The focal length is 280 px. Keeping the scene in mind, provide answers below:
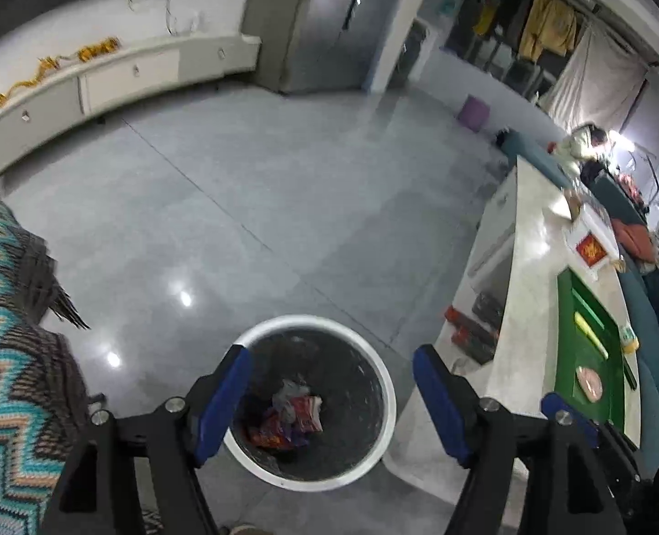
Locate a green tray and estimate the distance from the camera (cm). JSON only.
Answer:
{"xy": [565, 295], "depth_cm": 36.4}

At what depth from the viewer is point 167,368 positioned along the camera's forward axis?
20.74 inches

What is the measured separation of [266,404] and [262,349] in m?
0.167

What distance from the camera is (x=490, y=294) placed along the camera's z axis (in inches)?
26.77

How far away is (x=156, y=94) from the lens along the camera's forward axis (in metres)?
1.305

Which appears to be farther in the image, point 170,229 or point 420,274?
point 420,274

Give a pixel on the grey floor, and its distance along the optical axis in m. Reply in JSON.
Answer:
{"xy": [254, 204], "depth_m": 0.900}

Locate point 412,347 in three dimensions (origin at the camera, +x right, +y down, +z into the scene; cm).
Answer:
(22.9, 21.9, 72.8)

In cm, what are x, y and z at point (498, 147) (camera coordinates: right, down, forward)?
(179.1, -128.9, 239.7)

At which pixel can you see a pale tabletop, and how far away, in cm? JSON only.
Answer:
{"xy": [533, 286], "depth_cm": 37.4}

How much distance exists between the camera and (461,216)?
3.998ft

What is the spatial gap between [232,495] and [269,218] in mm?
778

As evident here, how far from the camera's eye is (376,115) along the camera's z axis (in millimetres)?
1747

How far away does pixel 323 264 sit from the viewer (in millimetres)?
821

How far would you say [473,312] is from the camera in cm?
66.3

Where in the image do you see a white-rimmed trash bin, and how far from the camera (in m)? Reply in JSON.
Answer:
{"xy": [384, 405], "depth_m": 0.357}

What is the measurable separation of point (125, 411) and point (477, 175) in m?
2.104

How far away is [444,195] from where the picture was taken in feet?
4.240

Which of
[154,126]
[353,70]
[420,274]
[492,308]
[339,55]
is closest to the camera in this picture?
[492,308]

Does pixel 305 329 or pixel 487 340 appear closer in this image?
pixel 305 329

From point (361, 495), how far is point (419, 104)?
9.794 feet

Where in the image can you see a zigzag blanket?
(12, 354)
